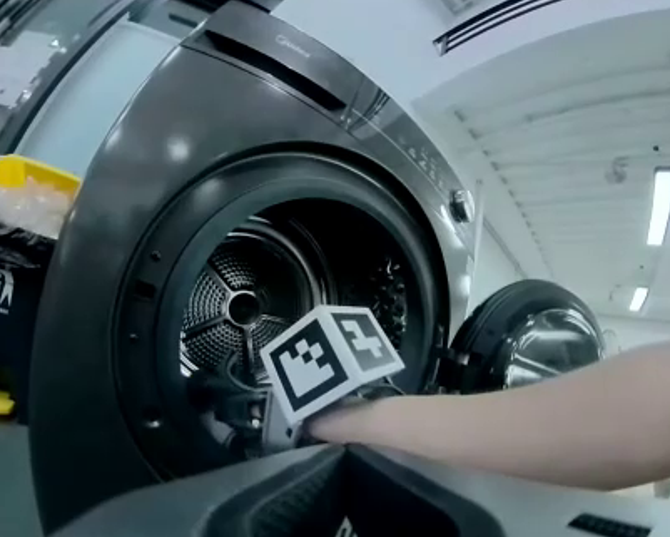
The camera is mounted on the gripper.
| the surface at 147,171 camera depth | 18.4 centimetres |
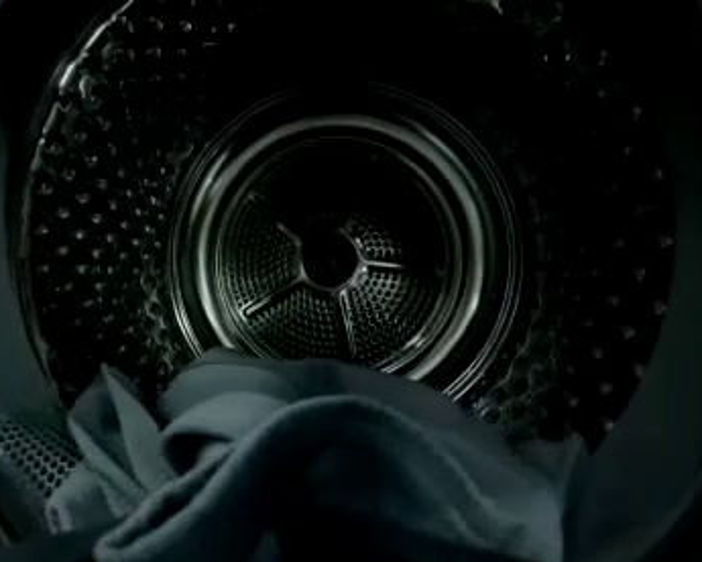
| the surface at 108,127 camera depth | 30.4 centimetres |
